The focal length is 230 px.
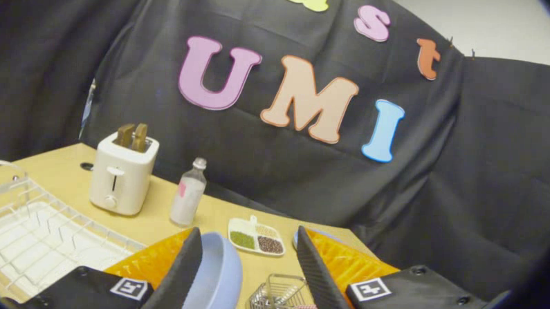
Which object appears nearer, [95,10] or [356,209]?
[95,10]

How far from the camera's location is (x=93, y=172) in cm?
36.5

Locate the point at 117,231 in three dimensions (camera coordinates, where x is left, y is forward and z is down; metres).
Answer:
(0.319, 0.361, 0.192)

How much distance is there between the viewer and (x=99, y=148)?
1.178 feet

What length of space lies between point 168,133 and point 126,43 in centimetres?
47.9

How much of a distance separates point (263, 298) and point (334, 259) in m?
0.30

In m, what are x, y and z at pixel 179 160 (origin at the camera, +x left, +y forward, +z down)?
(0.368, 0.823, 0.031)

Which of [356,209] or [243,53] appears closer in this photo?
[243,53]

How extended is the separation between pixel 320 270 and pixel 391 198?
99.6 cm

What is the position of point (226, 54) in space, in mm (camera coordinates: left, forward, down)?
(180, 771, -438)

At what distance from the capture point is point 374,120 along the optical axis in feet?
2.90

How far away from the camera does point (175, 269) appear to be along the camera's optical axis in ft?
0.28

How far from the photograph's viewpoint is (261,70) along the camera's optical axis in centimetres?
79.8

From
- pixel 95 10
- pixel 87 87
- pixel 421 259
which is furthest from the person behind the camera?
pixel 421 259

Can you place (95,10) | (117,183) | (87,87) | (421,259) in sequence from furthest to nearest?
(421,259) > (87,87) > (95,10) > (117,183)

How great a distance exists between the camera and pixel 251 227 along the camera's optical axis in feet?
1.95

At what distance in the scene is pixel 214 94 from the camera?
791mm

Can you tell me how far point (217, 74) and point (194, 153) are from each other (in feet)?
1.18

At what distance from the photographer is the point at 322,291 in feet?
0.28

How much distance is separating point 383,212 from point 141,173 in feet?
3.18

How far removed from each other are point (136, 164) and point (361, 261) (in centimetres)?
43.7

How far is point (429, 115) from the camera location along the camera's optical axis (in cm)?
89.6
